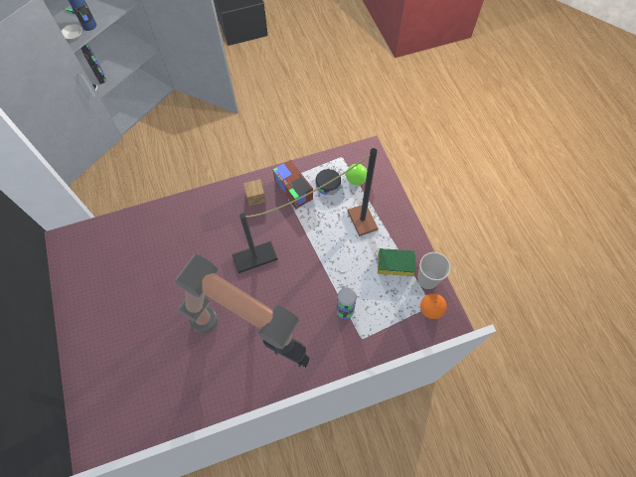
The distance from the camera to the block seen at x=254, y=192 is five feet.
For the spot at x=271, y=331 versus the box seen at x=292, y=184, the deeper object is the box seen at x=292, y=184.
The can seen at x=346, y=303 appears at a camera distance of four feet.
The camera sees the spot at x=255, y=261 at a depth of five feet.
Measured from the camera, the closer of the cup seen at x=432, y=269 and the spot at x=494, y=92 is the cup seen at x=432, y=269.
